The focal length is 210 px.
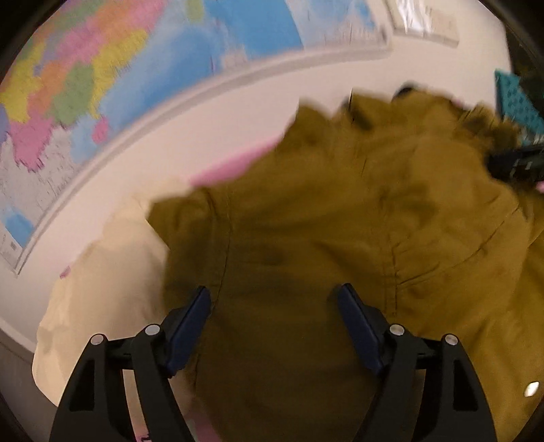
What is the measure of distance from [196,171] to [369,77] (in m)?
0.283

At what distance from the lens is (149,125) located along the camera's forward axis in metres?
0.195

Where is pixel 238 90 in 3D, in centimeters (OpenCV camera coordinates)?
(-4.0, -16.5, 20.2)

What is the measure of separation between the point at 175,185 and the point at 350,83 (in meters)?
0.263

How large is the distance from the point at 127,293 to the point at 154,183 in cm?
14.1

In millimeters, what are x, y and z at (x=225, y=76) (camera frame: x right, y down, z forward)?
(-54, -177, 186)

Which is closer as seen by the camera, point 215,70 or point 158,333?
point 158,333

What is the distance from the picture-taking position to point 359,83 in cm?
22.3

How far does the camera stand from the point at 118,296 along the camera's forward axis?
0.108 meters

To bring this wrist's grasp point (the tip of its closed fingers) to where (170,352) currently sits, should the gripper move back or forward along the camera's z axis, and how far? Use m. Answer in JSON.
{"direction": "back", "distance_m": 0.067}

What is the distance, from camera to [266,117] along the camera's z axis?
233 mm

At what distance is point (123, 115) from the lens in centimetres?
17.2

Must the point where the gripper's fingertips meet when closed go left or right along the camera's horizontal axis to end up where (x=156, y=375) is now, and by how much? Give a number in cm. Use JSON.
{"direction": "left", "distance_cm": 3.6}

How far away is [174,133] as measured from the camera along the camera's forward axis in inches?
8.35

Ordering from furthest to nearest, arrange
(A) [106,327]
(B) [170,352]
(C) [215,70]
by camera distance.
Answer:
(C) [215,70] → (A) [106,327] → (B) [170,352]

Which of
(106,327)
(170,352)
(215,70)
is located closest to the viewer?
(170,352)

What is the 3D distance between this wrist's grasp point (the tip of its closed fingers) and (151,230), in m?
0.109

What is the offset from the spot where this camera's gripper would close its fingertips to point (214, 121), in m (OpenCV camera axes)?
(-0.070, -0.168, 0.088)

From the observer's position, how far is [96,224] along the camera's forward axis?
0.243m

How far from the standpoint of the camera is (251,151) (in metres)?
0.254

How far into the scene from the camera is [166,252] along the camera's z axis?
0.459 ft

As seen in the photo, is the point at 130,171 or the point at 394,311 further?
the point at 130,171

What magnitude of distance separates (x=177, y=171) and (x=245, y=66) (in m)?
0.156

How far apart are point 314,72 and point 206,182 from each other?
20.0 cm

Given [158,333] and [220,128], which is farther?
[220,128]

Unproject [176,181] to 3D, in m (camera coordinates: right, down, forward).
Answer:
(-0.105, -0.056, 0.206)

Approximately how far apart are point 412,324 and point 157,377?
123mm
